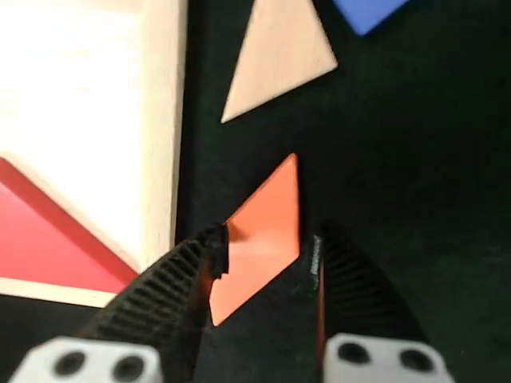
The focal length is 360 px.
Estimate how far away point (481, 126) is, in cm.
10.9
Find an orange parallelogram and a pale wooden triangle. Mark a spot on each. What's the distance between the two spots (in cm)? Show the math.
Orange parallelogram: at (259, 239), depth ≈ 12.6 cm
Pale wooden triangle: at (279, 56), depth ≈ 9.7 cm
Difference in the image plane ≈ 5.4 cm
Depth difference = 12.6 - 9.7 = 2.9 cm
Straight-line distance = √(difference in the image plane² + depth difference²) = √(5.4² + 2.9²) = 6.1 cm
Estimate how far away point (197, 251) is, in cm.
11.2
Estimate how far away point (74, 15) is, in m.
0.097
